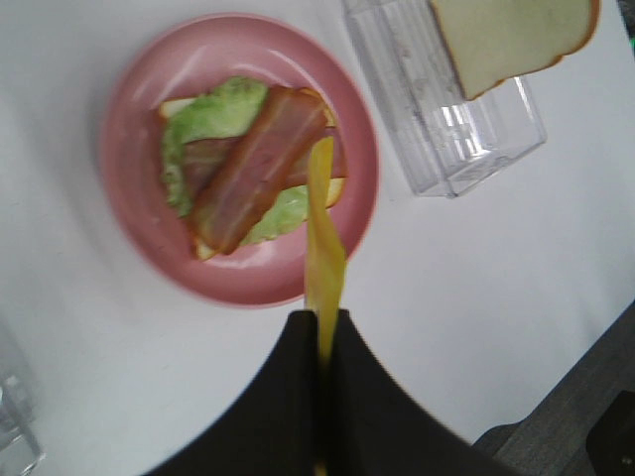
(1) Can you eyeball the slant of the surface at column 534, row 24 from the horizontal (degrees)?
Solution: 87
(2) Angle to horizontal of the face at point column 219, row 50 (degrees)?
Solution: 27
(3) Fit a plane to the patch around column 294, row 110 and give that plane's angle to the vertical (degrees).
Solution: 86
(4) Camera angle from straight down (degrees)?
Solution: 28
